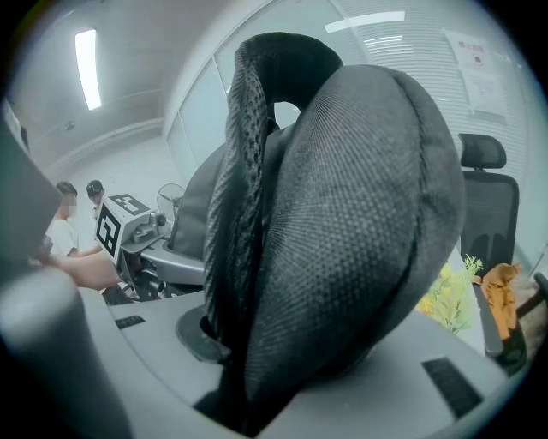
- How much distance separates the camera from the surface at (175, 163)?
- Maybe 2.16 m.
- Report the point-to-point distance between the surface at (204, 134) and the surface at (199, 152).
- That's roughly 0.31 m.
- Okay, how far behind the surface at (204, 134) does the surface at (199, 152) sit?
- About 0.23 m.
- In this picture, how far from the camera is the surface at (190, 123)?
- Estimated at 1.31 m.
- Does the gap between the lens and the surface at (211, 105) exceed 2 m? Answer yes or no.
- No
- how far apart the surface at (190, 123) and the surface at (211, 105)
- I get 0.57 m.
